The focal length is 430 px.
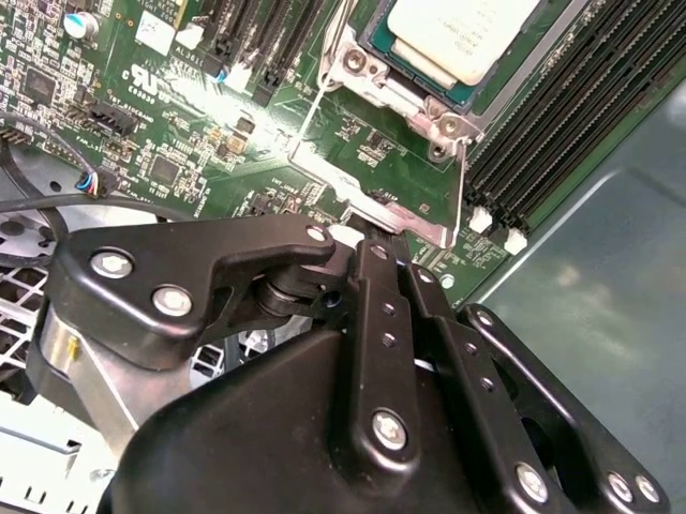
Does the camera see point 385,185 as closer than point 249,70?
No

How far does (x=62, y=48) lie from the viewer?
169 mm

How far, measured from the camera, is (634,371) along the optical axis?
13.2 centimetres

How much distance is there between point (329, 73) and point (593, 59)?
0.102 metres

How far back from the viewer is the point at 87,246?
71 mm

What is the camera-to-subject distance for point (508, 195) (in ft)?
0.623

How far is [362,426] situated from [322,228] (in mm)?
68

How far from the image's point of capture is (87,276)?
0.066 meters

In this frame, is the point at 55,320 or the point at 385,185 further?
the point at 385,185

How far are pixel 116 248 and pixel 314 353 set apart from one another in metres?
0.040

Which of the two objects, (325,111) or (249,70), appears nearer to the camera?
(249,70)

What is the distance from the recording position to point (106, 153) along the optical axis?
0.191 metres

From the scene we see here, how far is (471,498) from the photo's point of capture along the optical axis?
0.067m

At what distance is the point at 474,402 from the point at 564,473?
1.24 inches

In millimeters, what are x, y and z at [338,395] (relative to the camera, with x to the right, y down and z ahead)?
(-1, 24, 71)

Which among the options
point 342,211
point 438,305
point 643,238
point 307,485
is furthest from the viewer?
point 342,211

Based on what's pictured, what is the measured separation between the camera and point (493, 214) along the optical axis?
7.40 inches

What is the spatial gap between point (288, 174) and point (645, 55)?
0.490 feet

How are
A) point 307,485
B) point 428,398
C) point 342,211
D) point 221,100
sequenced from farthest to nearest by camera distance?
point 342,211
point 221,100
point 428,398
point 307,485

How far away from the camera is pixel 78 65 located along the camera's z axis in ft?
0.564

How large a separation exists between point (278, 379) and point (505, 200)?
15.4cm

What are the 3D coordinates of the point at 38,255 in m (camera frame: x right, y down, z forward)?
(-0.162, 0.000, 0.225)

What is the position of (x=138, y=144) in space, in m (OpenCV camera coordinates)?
(-0.090, -0.050, 0.189)
